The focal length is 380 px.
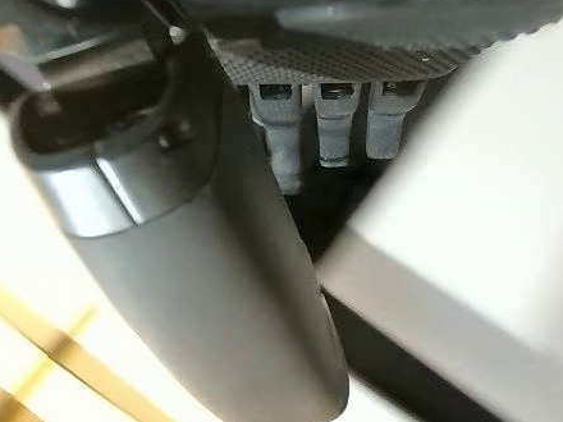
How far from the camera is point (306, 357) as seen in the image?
8.7cm

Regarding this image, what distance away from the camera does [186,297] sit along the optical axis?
68 millimetres

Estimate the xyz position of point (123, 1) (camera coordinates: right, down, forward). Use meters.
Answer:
(-0.020, -0.027, 0.054)

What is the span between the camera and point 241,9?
0.052 metres

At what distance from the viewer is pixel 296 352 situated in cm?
8.5

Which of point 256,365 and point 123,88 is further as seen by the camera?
point 256,365

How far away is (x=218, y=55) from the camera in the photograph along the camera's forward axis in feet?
0.215

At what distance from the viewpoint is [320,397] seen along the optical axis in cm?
9.5

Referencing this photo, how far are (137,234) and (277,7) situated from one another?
3.7 centimetres

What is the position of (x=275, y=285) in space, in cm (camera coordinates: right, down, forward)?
(-0.1, 1.5, 7.5)

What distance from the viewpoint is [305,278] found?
0.084 meters

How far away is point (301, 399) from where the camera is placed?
0.299 feet

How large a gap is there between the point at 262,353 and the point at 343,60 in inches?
2.30

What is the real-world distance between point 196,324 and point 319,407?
0.152 feet

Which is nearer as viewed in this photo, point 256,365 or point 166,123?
point 166,123

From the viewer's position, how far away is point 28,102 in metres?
0.058

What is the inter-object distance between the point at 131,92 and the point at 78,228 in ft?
0.069

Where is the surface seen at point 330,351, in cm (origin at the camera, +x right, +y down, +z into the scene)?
(1.3, 3.6, 9.7)

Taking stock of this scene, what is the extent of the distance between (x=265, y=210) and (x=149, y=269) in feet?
0.073

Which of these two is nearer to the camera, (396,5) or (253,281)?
(396,5)

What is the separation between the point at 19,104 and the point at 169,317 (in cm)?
4.0
